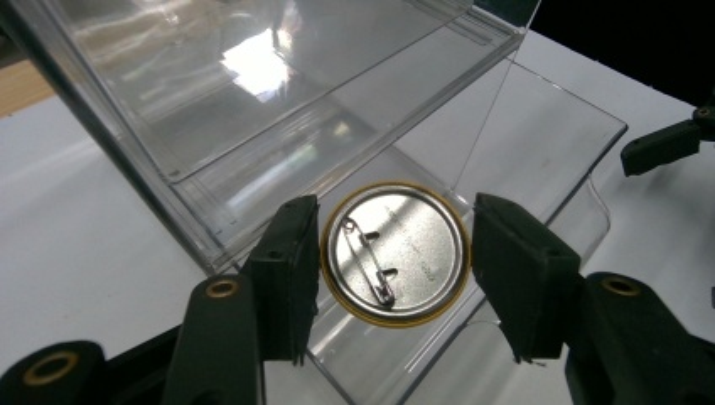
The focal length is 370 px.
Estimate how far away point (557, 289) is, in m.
0.069
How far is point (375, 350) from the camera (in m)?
0.189
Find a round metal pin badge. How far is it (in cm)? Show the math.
Pixel: (395, 257)
Edges: (321, 254), (469, 254)
Size in pixels = 469 - 321 = 148 px
Real size ≈ 3.7 cm
Distance from the camera = focal length * real size / size in pixels = 370 * 3.7 / 148 = 9.2 cm
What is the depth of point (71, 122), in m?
0.264
